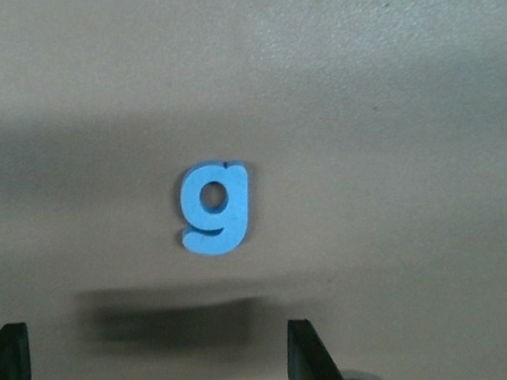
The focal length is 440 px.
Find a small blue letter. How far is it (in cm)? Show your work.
Pixel: (214, 233)
Edge pixels: (214, 161), (214, 254)
Span in the image = 254 − 161 = 93 px
Physical span ≈ 3.4 cm
Depth = focal length × physical span / span in the image = 440 × 3.4 / 93 = 16.1 cm
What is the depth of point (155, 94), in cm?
15.6
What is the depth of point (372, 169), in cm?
16.0
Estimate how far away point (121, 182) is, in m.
0.16
